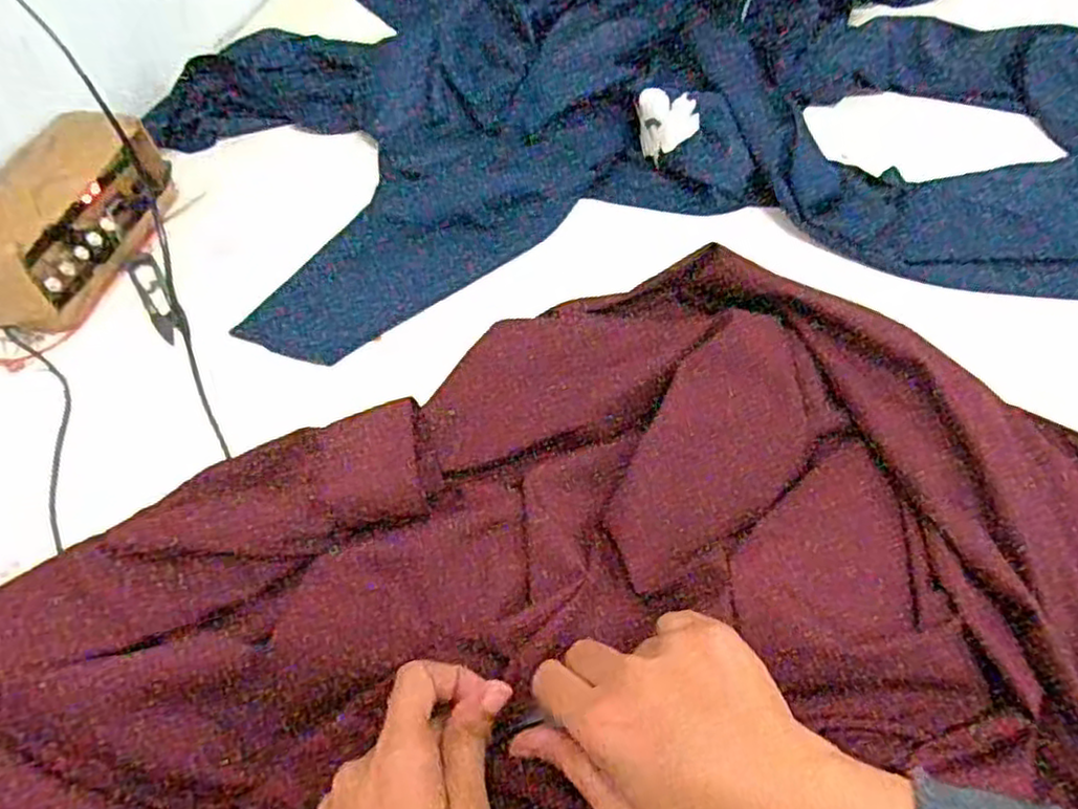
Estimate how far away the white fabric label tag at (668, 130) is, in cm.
67.9
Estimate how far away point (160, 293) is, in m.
0.585
